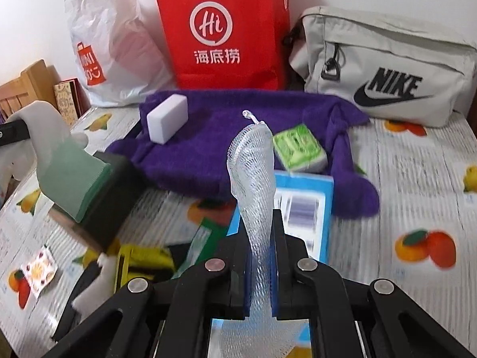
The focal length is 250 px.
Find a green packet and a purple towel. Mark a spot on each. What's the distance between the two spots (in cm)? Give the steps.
Green packet: at (299, 150), depth ≈ 31.1 cm
Purple towel: at (218, 109), depth ≈ 44.6 cm
Gap in the image plane ≈ 14.8 cm
Depth gap = 44.6 - 31.1 = 13.5 cm
Straight-line distance = sqrt(gap in the image plane^2 + depth gap^2) = sqrt(14.8^2 + 13.5^2) = 20.0 cm
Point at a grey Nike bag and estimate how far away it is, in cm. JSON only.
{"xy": [403, 69], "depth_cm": 33.4}
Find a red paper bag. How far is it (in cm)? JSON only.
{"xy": [225, 9], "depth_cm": 36.5}
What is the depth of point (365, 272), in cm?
21.6
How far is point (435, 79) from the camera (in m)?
0.325
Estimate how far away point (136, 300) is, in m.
0.054
